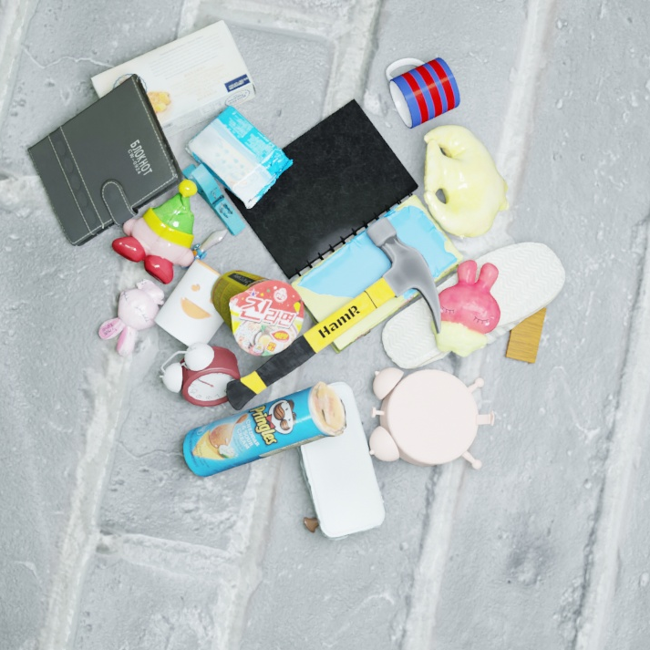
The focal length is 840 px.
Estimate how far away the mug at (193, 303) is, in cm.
116.5
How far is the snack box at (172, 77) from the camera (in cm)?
119.5
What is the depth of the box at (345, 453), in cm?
114.7
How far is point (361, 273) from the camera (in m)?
1.138
